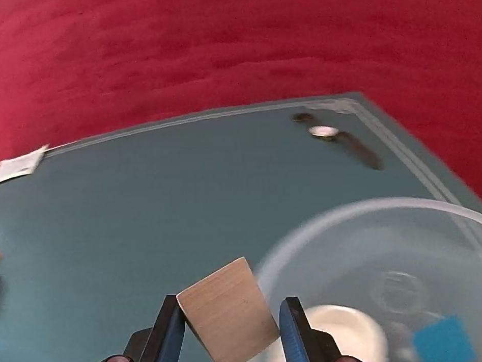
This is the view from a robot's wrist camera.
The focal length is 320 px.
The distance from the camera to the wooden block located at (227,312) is 115 mm.
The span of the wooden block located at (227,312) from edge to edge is 30 mm.
